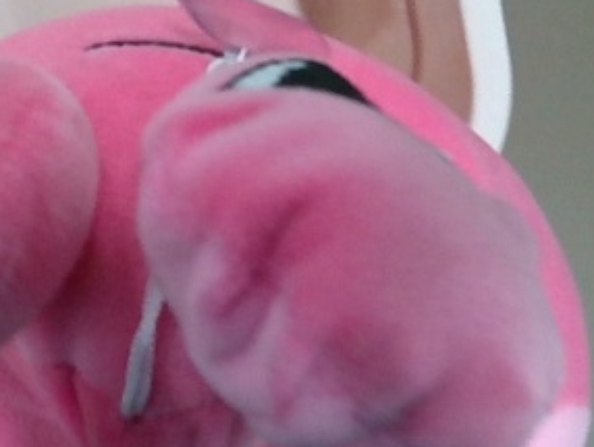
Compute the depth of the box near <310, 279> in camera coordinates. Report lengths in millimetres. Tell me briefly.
No box in view, so I can't say.

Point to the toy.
<185, 296>

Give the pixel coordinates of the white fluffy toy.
I can't find the white fluffy toy in this picture.

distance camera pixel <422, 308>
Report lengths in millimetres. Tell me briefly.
Seen from the camera, pixel <422, 308> lies at a depth of 100 millimeters.

